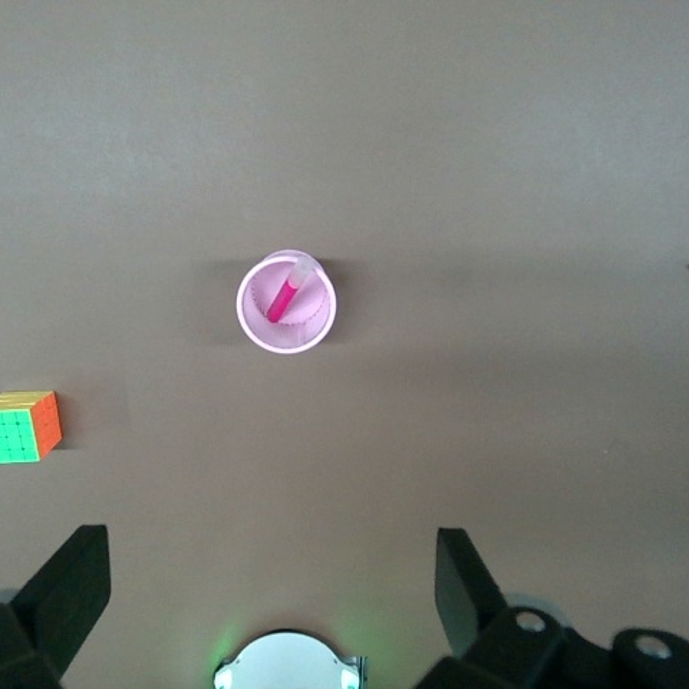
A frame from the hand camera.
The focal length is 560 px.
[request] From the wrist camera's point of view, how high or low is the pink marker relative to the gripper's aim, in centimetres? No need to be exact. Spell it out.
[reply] up: eleven centimetres
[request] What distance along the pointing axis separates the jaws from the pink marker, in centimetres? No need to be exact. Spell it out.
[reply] thirty-four centimetres
